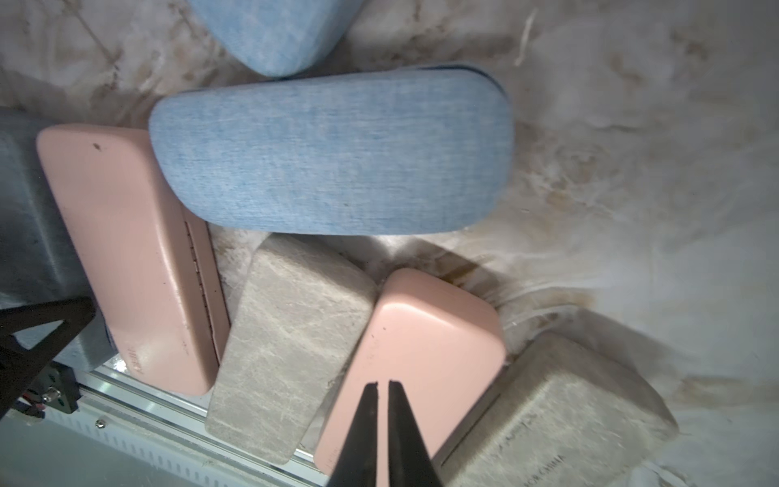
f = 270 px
### Whats the length of the pink case at <142, 242>
[A] 0.157 metres
[B] 0.302 metres
A

### the pink case at <142, 242> how wide
[A] 0.046 metres
[B] 0.028 metres
[C] 0.074 metres
C

